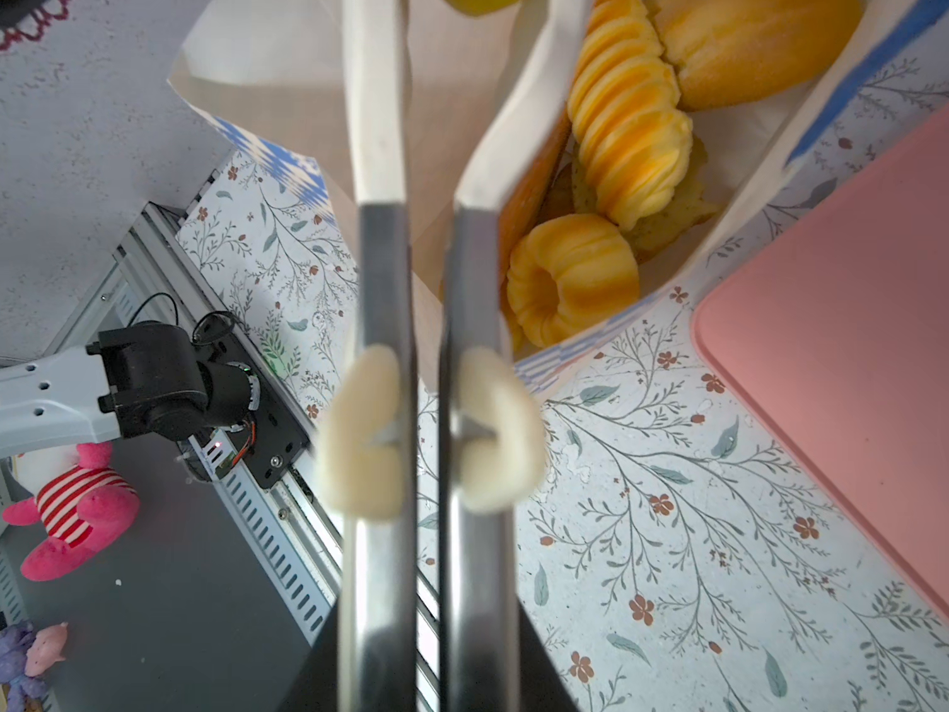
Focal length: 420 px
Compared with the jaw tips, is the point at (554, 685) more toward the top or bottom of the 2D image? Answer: bottom
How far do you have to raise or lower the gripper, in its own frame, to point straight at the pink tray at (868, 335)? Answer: down: 3.7 cm
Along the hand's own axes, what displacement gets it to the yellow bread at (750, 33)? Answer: right: 16.7 cm / up: 12.4 cm / forward: 19.6 cm
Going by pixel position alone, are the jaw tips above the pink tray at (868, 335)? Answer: no
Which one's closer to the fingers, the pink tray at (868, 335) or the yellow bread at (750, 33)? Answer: the yellow bread
